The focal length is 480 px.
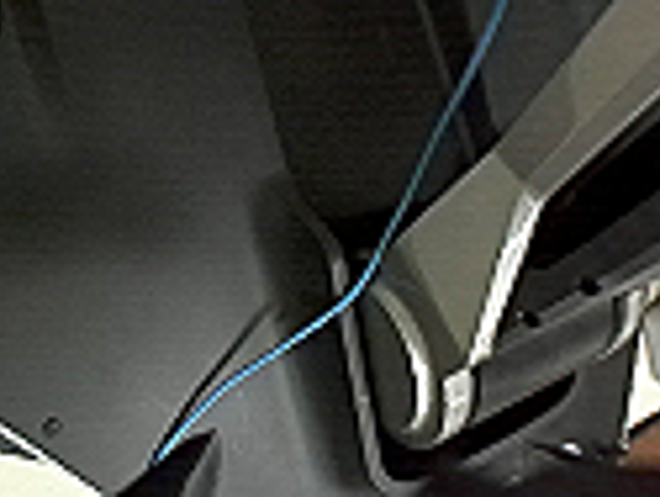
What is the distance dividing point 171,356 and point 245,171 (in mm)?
123

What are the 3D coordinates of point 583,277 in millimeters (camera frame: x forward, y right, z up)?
(202, 101, -12)

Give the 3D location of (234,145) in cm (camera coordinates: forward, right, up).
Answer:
(30.1, -6.1, 6.5)

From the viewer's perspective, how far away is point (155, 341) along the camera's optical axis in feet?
0.913

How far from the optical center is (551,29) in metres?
0.450

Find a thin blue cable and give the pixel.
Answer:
[377, 267]

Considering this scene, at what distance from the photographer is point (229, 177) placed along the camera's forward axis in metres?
0.298

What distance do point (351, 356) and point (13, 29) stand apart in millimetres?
263

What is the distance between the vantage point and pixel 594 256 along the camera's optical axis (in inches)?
7.84

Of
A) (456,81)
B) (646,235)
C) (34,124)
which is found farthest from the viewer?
(456,81)

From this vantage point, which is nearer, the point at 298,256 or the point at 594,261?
the point at 594,261

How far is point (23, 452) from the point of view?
0.818 feet

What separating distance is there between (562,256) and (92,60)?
0.266m

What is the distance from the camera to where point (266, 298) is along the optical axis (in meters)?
0.305

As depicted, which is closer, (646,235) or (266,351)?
(646,235)

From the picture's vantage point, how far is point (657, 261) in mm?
186

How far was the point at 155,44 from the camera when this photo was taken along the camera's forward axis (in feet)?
0.926

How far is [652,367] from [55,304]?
1.208m
